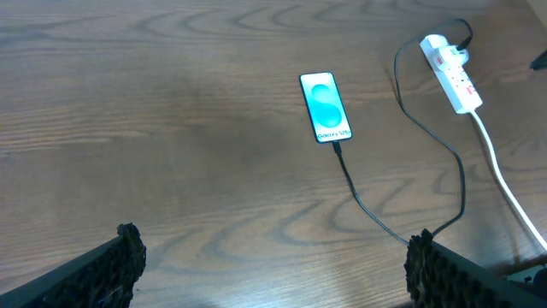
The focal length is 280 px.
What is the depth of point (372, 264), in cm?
47.5
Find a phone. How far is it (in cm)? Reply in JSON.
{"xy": [318, 84], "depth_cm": 58.0}
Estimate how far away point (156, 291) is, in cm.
41.2
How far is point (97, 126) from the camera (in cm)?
48.6
